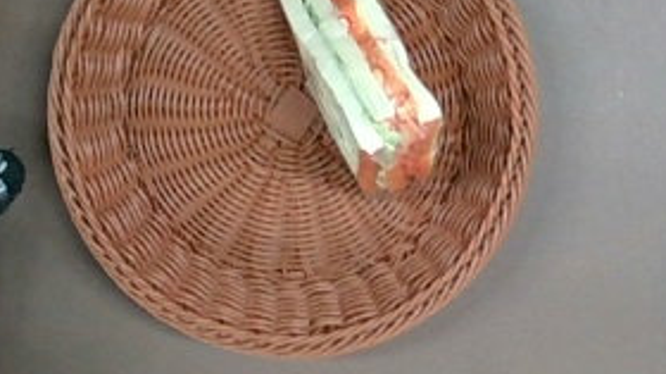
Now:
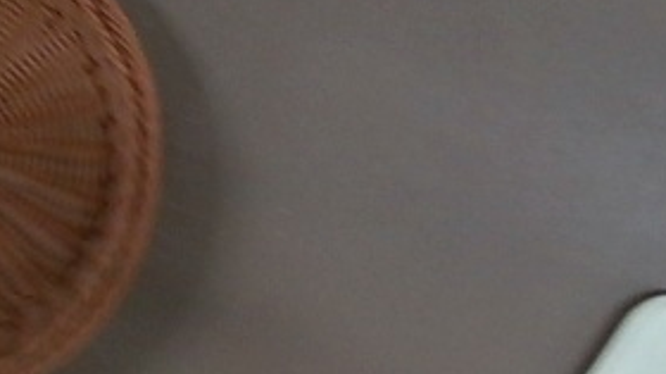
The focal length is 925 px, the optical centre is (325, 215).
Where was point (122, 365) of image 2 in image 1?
[509, 259]
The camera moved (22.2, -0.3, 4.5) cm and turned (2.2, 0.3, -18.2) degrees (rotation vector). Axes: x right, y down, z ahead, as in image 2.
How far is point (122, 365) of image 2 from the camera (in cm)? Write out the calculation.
Same point in image 1: (509, 259)
Lens distortion: small
With the camera's turn undone = (509, 259) rotated by (-2.2, -0.3, 18.2) degrees = (476, 349)
Shift in x = 476 - 122 = 354 px
Pixels from centre = 476 - 325 = 151 px
Depth = (focal length * move right - pixels from centre * move ahead) / shift = (925 * 22.2 - 151 * 4.5) / 354 = (20535 - 679.5) / 354 = 19855.5 / 354 = 56.1 cm
